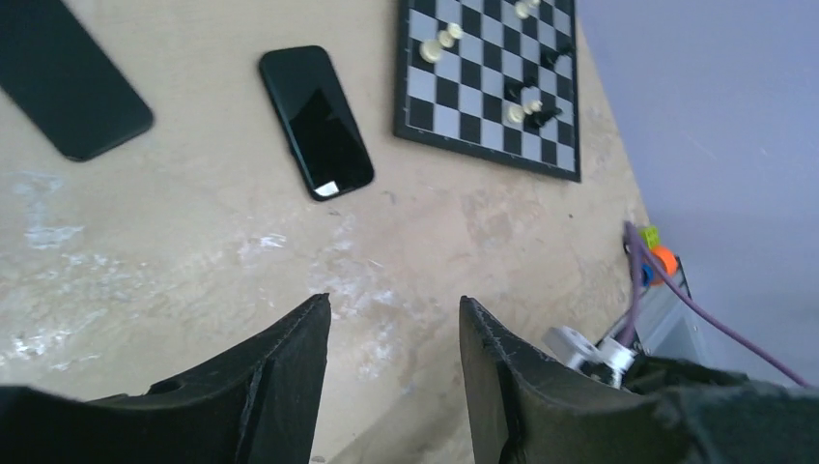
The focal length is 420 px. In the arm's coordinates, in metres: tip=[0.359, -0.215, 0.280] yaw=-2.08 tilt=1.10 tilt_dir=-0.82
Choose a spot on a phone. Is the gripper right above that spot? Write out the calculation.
Phone: at (299, 77)
Where the gripper would land: (253, 306)
Error right in the image ≈ 0.024 m
Error up in the image ≈ 0.221 m
Image right, in the arm's axes = (cos(yaw), sin(yaw)) = (cos(-2.08), sin(-2.08)) = (-0.487, -0.873)
Image up, in the arm's axes = (-sin(yaw), cos(yaw)) = (0.873, -0.487)
Move = error right × image right + error up × image up = 0.024 × (-0.487, -0.873) + 0.221 × (0.873, -0.487) = (0.181, -0.129) m
New position = tip + move = (0.359, -0.215) + (0.181, -0.129) = (0.540, -0.344) m
Length of the move = √(0.181² + (-0.129)²) = 0.222 m
Lined up (within 0.02 m)? 0.222 ≥ 0.02, so no
